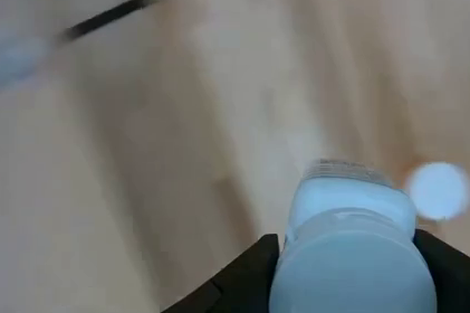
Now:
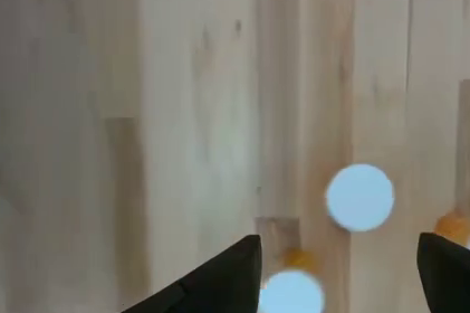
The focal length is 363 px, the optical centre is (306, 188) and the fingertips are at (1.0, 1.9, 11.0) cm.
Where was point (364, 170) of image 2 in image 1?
[435, 170]
